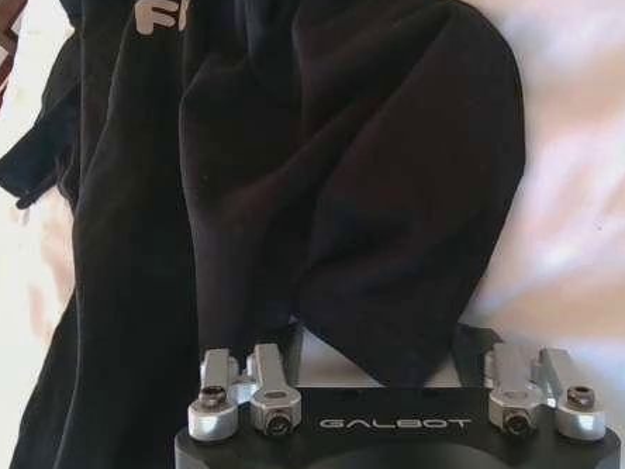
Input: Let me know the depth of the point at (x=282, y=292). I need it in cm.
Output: 23.5 cm
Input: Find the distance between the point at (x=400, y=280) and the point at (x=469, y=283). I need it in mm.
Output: 25 mm
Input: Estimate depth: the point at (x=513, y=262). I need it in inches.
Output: 7.1 in
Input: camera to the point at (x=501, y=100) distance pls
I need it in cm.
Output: 19.8 cm
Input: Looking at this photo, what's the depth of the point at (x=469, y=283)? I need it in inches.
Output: 7.4 in
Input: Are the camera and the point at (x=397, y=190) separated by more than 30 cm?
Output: no
